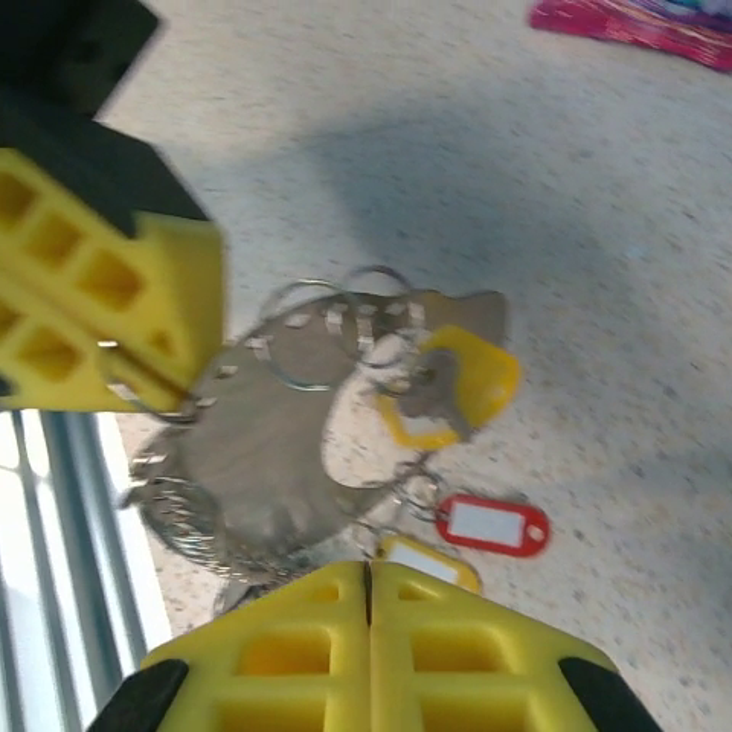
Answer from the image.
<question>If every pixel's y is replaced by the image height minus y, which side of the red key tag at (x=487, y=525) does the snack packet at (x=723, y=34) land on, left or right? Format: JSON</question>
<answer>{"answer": "right"}</answer>
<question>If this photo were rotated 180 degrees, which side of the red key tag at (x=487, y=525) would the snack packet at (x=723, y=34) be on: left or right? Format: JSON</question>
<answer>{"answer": "left"}</answer>
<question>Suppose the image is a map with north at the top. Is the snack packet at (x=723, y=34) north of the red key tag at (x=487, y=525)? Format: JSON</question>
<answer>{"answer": "yes"}</answer>
